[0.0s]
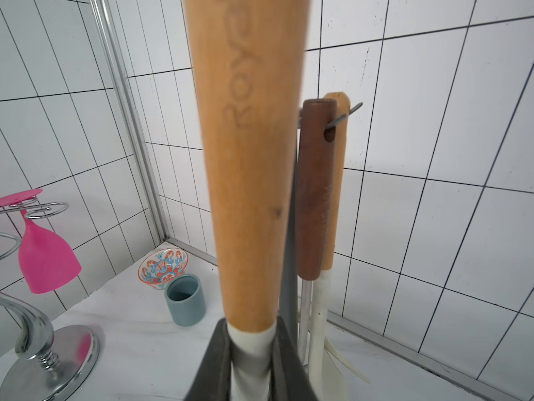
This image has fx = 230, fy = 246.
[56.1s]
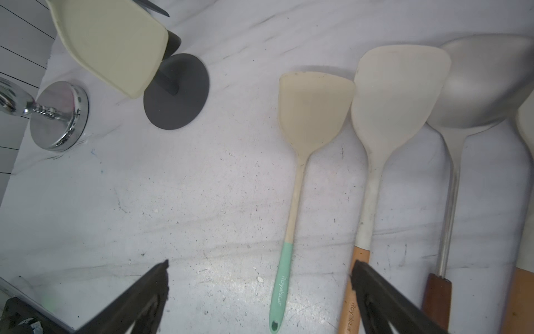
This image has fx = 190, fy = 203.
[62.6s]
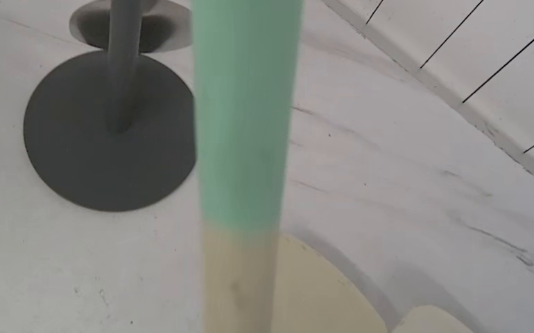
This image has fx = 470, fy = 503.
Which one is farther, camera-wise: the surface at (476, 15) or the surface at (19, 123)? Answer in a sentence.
My answer is the surface at (476, 15).

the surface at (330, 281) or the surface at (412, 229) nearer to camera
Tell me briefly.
Looks like the surface at (330, 281).

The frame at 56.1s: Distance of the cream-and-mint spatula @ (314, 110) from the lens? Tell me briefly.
About 250 millimetres from the camera.

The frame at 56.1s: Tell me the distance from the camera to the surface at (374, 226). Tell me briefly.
Looks like 233 millimetres.

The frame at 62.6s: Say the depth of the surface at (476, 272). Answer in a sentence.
I'd estimate 422 millimetres.

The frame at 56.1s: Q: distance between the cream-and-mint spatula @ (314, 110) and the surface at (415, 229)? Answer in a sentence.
I get 182 millimetres.

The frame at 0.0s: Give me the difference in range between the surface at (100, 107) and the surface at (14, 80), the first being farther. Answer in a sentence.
That's about 139 millimetres.

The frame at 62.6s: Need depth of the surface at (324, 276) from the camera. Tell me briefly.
About 328 millimetres from the camera.

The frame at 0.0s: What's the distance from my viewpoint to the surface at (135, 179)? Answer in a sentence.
That's 659 millimetres.

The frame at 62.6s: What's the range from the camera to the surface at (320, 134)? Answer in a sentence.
The depth is 430 millimetres.

